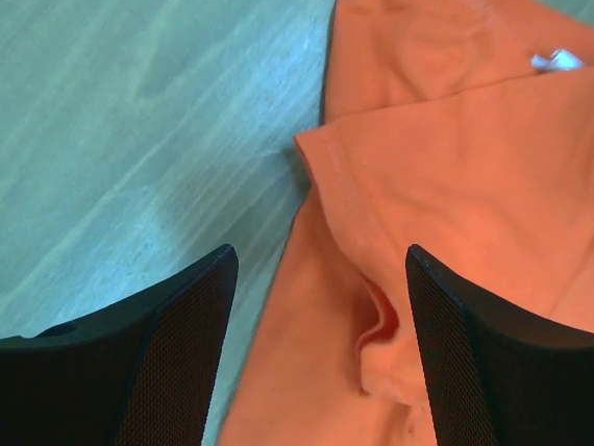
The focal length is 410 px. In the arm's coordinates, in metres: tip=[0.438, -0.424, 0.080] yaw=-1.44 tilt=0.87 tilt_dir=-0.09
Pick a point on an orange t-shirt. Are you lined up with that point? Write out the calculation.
Orange t-shirt: pixel (524, 174)
Going straight down, the gripper lands at: (298, 236)
Error right in the image ≈ 0.123 m
Error up in the image ≈ 0.030 m
Image right, in the arm's axes = (cos(yaw), sin(yaw)) = (cos(-1.44), sin(-1.44)) = (0.130, -0.991)
Image up, in the arm's axes = (-sin(yaw), cos(yaw)) = (0.991, 0.130)
Move = error right × image right + error up × image up = 0.123 × (0.130, -0.991) + 0.030 × (0.991, 0.130) = (0.046, -0.118) m
Target = tip + move = (0.438, -0.424) + (0.046, -0.118) = (0.484, -0.542) m
Length of the move = √(0.046² + (-0.118)²) = 0.127 m
Lined up (within 0.02 m)? 0.127 ≥ 0.02, so no
